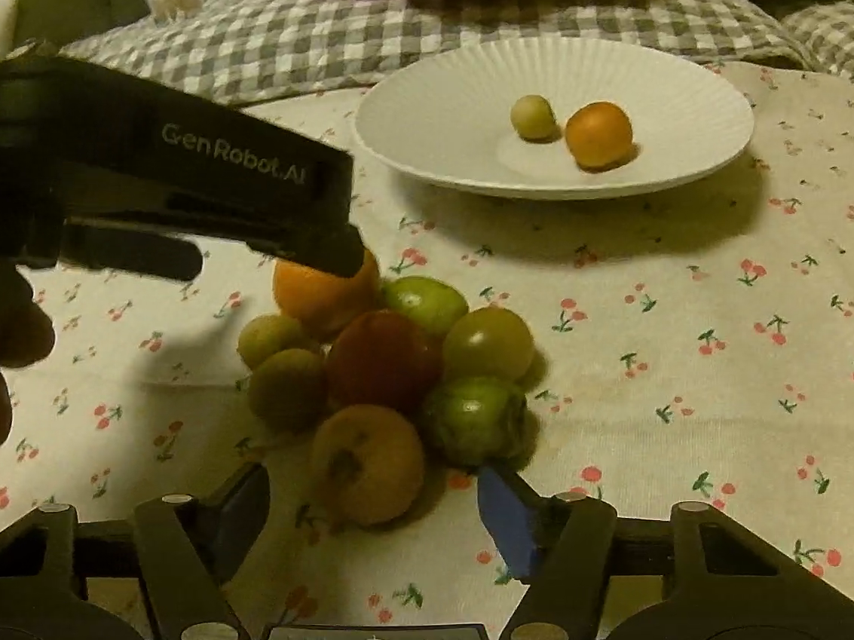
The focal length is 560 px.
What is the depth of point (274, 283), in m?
0.22
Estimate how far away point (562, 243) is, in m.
0.23
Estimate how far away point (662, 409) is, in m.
0.16
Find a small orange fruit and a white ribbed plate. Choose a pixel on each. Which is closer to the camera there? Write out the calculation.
Small orange fruit: pixel (322, 301), depth ~ 20.7 cm
White ribbed plate: pixel (436, 120), depth ~ 30.5 cm
Depths: 20.7 < 30.5
Closer to the camera: small orange fruit
